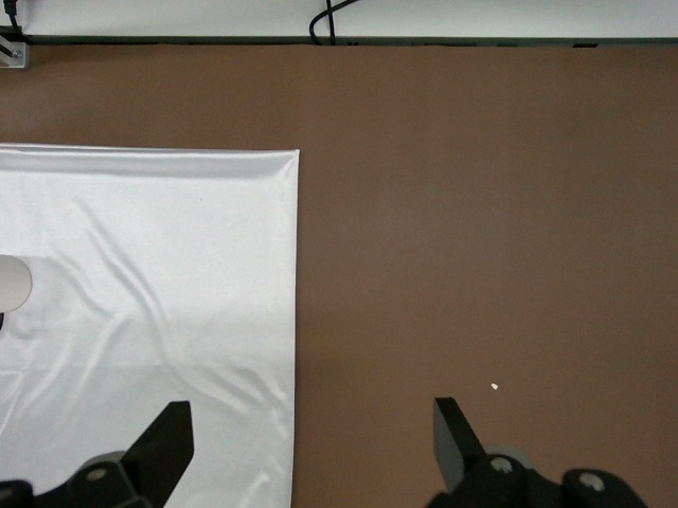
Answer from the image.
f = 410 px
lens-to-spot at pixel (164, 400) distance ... 24.1 inches
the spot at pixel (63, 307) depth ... 24.3 inches
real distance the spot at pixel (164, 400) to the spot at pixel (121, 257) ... 8.9 inches
